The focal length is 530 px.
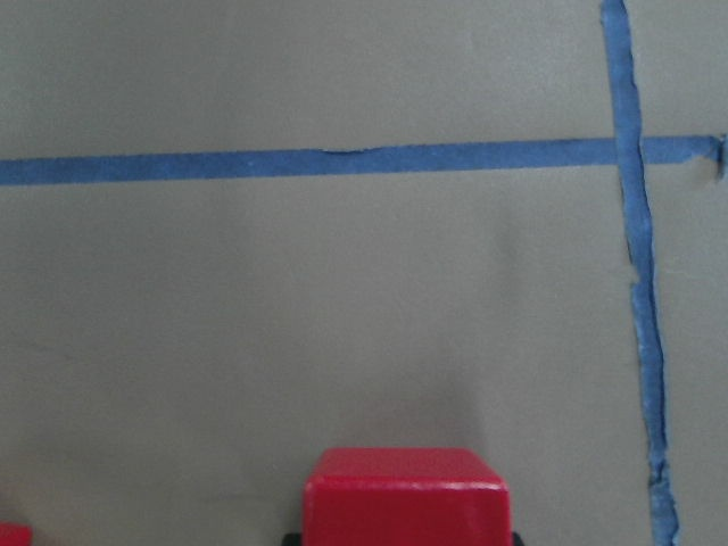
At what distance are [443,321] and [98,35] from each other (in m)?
0.170

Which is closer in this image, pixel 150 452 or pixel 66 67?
pixel 150 452

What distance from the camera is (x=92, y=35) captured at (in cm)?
20.3

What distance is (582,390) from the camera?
178 mm

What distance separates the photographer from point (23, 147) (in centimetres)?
19.7

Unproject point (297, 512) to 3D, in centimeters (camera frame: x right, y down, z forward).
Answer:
(-2.2, 7.8, 17.4)

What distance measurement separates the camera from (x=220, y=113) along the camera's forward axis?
7.73 inches

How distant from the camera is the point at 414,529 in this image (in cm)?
13.0

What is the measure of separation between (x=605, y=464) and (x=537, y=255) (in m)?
0.073

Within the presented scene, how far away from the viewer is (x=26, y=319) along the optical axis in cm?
18.7

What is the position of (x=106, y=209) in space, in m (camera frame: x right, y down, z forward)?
(-0.094, -0.024, 0.192)

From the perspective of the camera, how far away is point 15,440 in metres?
0.181

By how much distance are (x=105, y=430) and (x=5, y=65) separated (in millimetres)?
145

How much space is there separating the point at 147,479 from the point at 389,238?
116 mm

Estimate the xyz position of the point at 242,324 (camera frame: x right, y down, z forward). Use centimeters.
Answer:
(-4.2, 1.7, 18.5)

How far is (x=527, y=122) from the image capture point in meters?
0.192

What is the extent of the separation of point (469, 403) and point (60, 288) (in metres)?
0.149

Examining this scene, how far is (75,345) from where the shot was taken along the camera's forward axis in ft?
0.608
